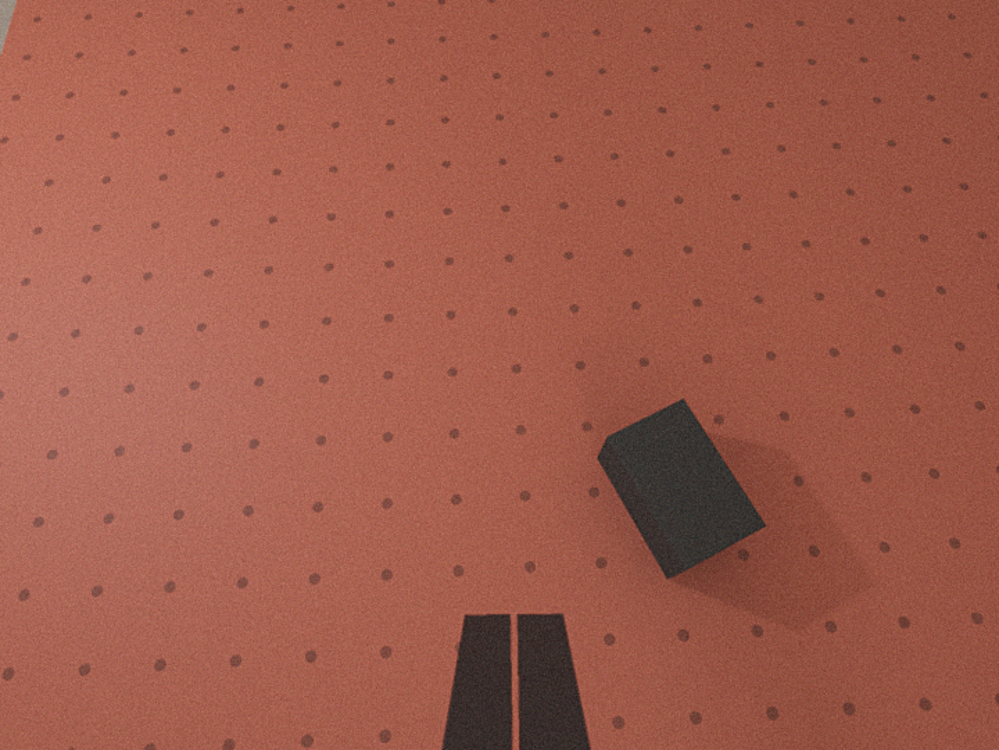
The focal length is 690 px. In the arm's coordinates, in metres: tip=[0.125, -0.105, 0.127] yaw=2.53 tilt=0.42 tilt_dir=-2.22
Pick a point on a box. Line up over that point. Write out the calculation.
Box: pixel (677, 488)
Going straight down, the gripper lands at: (507, 661)
Gap right in the image ~ 0.074 m
Gap up in the image ~ 0.067 m
Image right, in the arm's axes = (cos(yaw), sin(yaw)) = (cos(2.53), sin(2.53)) = (-0.819, 0.574)
Image up, in the arm's axes = (-sin(yaw), cos(yaw)) = (-0.574, -0.819)
Move = gap right * image right + gap up * image up = 0.074 * (-0.819, 0.574) + 0.067 * (-0.574, -0.819) = (-0.099, -0.012) m
Goal = tip + move = (0.125, -0.105) + (-0.099, -0.012) = (0.026, -0.117) m
Distance to move = sqrt((-0.099)**2 + (-0.012)**2) = 0.100 m
Lined up already (within 0.02 m)? 0.100 >= 0.02, so no
